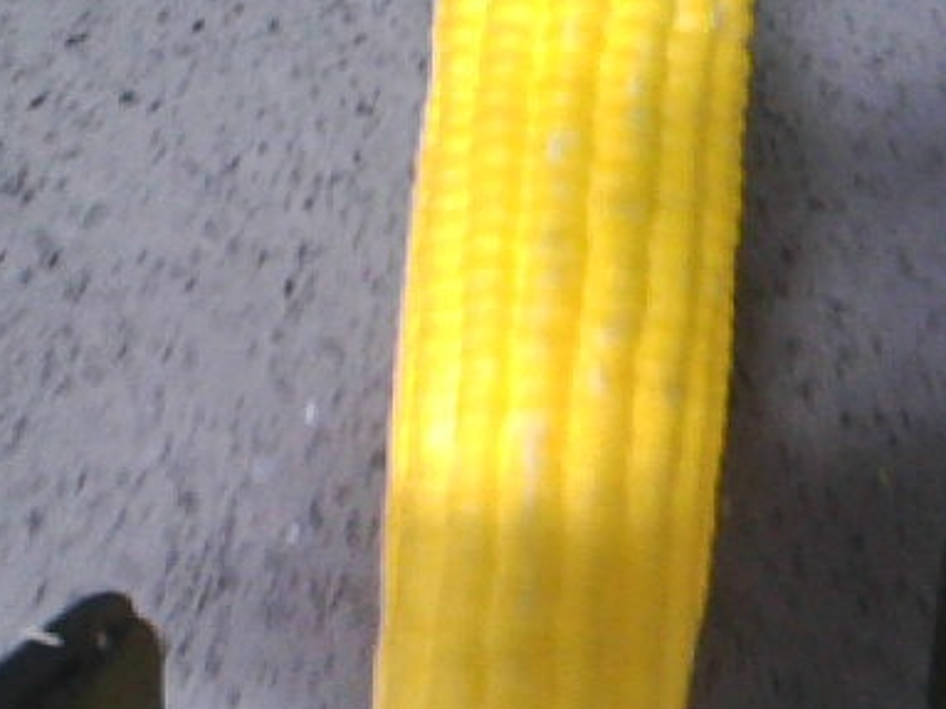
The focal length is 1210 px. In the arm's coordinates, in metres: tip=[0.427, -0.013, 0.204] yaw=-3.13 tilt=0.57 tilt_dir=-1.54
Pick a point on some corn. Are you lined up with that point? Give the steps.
Corn: at (566, 342)
Going straight down, the gripper lands at: (568, 655)
Offset right in the image: about 0.001 m
Offset up in the image: about 0.040 m
Image right, in the arm's axes = (cos(yaw), sin(yaw)) = (cos(-3.13), sin(-3.13)) = (-1.000, -0.012)
Image up, in the arm's axes = (-sin(yaw), cos(yaw)) = (0.012, -1.000)
Move = offset right * image right + offset up * image up = 0.001 * (-1.000, -0.012) + 0.040 * (0.012, -1.000) = (-0.001, -0.040) m
New position = tip + move = (0.427, -0.013) + (-0.001, -0.040) = (0.426, -0.053) m
Distance to move = sqrt((-0.001)^2 + (-0.040)^2) = 0.040 m
Lined up (within 0.02 m)? 0.040 >= 0.02, so no
